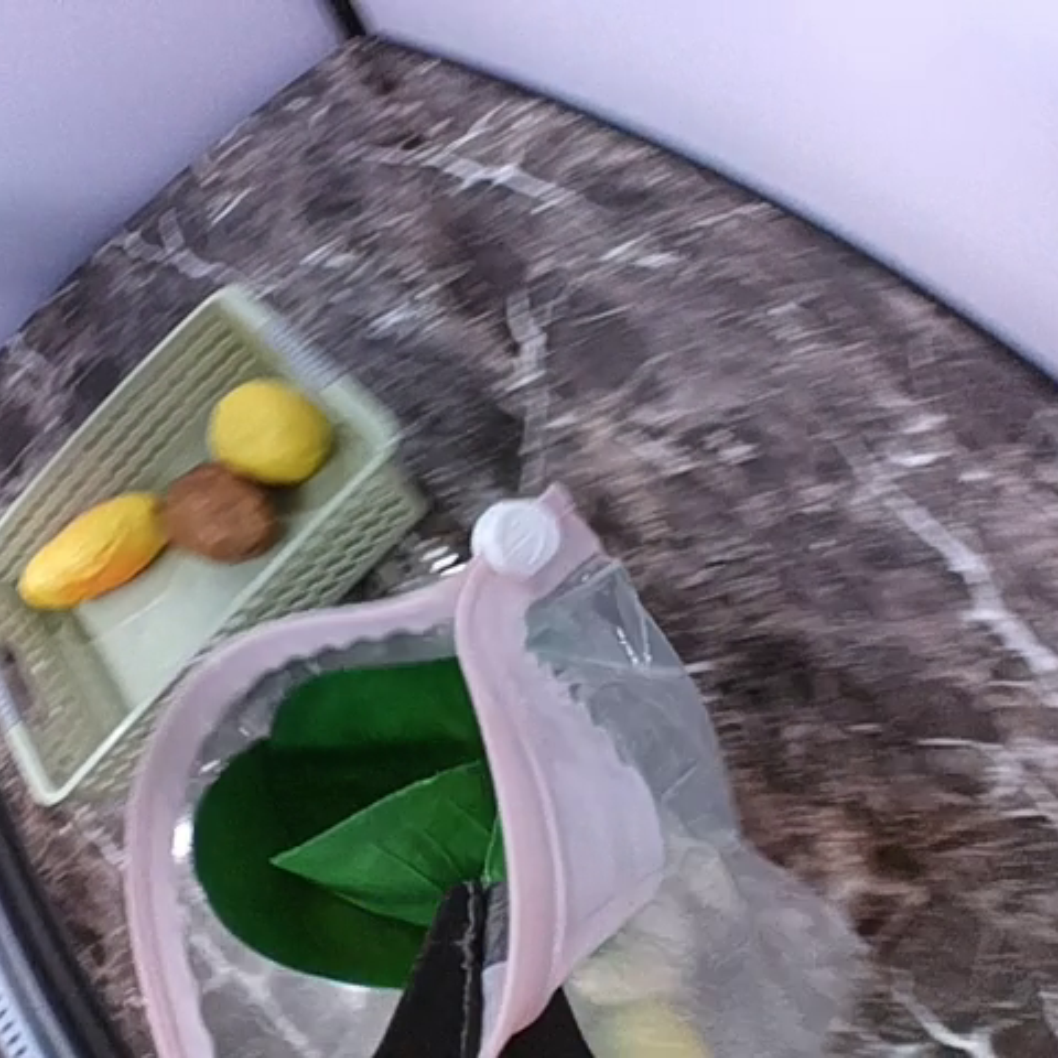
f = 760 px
Which way should the lemon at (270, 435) slide to reach the nearer side edge of the photo, left or right? left
To get the brown potato out of the picture by the longest sideways route, do I slide it left or right? right
A hand reaching in from which edge of the photo is more likely to knock the brown potato, left or right? left
If the lemon is the target, which direction of camera turn would correct the aim, right or left? left
If x were measured rightward from the left edge, which of the green basket at (78, 677) and the image centre would have the higher x, the centre or the object? the centre
